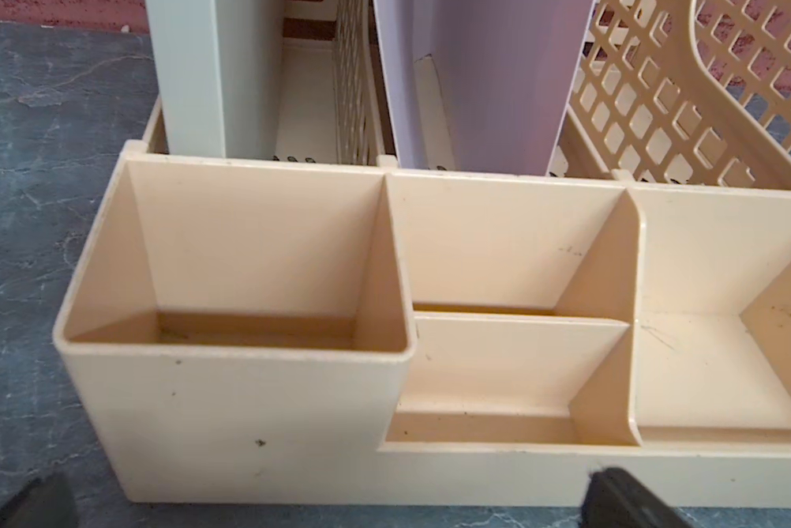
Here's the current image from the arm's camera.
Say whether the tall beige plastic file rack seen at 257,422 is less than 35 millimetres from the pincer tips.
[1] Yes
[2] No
[2] No

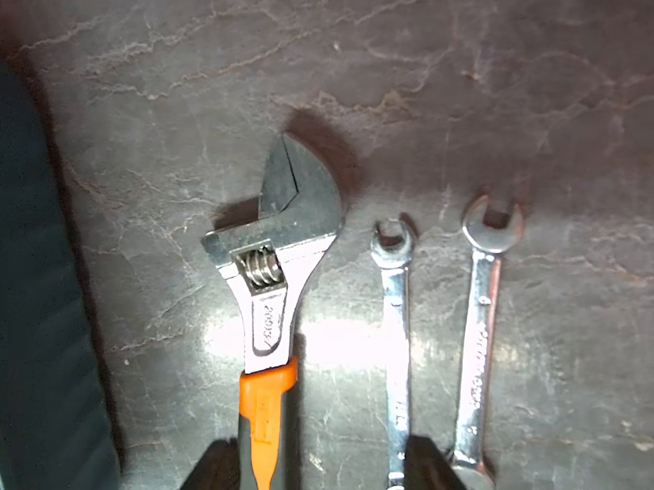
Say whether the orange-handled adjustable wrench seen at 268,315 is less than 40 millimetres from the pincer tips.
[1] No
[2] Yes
[1] No

